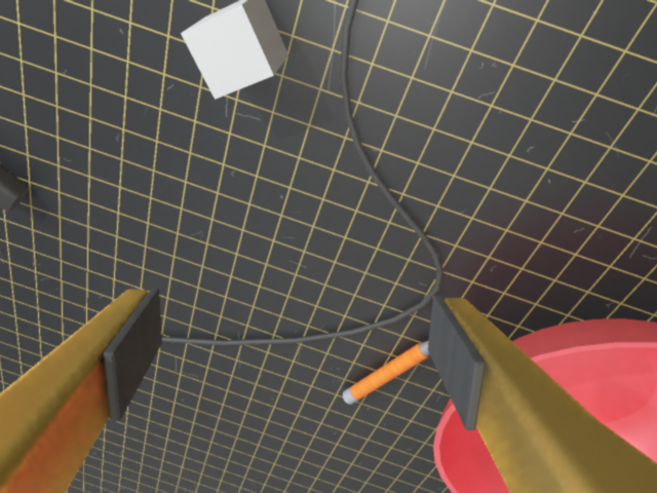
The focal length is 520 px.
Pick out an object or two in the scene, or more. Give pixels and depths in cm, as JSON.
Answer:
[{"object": "pen", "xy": [387, 373], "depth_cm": 31.3}, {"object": "bowl", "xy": [626, 397], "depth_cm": 30.0}, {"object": "block", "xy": [236, 46], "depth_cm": 19.4}]

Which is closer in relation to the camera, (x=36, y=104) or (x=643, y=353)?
(x=36, y=104)

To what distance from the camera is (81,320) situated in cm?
34.4

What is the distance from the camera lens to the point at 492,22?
0.661 ft

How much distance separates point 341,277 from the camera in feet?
0.940

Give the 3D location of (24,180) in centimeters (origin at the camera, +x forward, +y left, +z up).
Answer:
(28.1, 17.1, 3.7)

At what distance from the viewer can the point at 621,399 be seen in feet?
0.986

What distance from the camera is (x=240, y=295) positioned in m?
0.306

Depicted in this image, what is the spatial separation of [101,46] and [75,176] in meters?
0.077

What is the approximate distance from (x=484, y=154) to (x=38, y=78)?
0.214 metres

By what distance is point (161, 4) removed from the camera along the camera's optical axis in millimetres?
215

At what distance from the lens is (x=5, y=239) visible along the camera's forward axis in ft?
1.019

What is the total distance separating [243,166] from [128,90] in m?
0.064

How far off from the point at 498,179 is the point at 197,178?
0.480 feet

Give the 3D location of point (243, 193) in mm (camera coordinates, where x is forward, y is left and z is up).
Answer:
(264, 44, 27)

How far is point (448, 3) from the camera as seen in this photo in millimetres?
200
